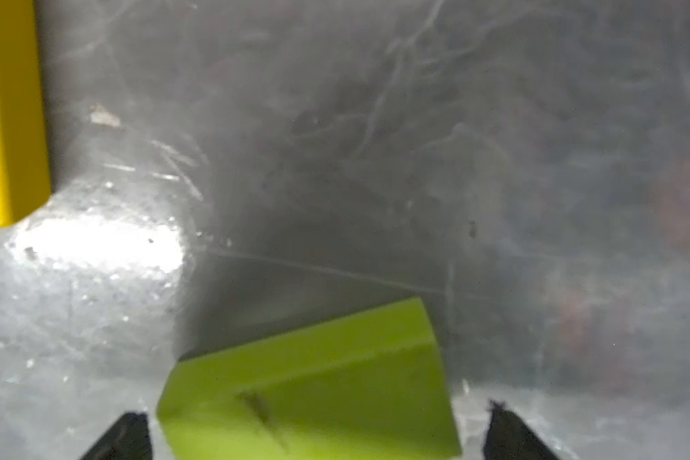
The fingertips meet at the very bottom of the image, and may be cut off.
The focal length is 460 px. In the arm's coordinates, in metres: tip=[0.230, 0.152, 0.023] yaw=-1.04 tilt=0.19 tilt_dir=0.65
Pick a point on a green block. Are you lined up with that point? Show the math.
Green block: pixel (313, 410)
Spot straight below the gripper: (301, 438)
Error right in the image ≈ 0.001 m
Error up in the image ≈ 0.006 m
Image right, in the arm's axes = (cos(yaw), sin(yaw)) = (cos(-1.04), sin(-1.04)) = (0.506, -0.862)
Image up, in the arm's axes = (-sin(yaw), cos(yaw)) = (0.862, 0.506)
Move = error right × image right + error up × image up = 0.001 × (0.506, -0.862) + 0.006 × (0.862, 0.506) = (0.006, 0.002) m
Target = tip + move = (0.230, 0.152) + (0.006, 0.002) = (0.236, 0.154) m
Length of the move = √(0.006² + 0.002²) = 0.006 m
Lined up (within 0.02 m)? 0.006 < 0.02, so yes
